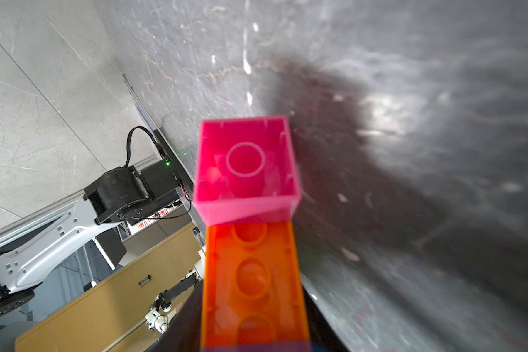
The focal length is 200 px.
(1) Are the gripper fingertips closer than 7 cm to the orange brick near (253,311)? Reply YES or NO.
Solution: YES
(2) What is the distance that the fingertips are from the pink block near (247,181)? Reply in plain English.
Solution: Measured from the fingertips, the pink block near (247,181) is 56 mm away.
